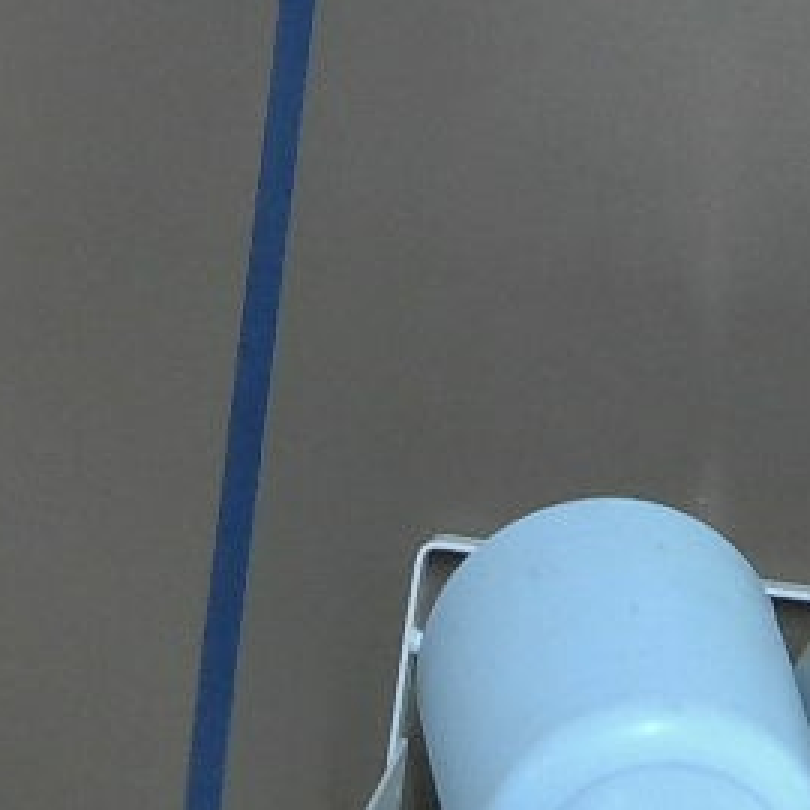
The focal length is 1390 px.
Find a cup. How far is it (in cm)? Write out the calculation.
Pixel: (634, 799)
Endpoints: (439, 802), (803, 711)
Apparent size = sqrt((803 - 439)^2 + (802 - 711)^2) = 375 px
Actual size: about 6.1 cm
Distance from the camera = focal length * actual size / apparent size = 1390 * 6.1 / 375 = 22.6 cm
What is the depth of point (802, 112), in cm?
37.5
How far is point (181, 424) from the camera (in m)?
0.378
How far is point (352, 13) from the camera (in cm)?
38.3
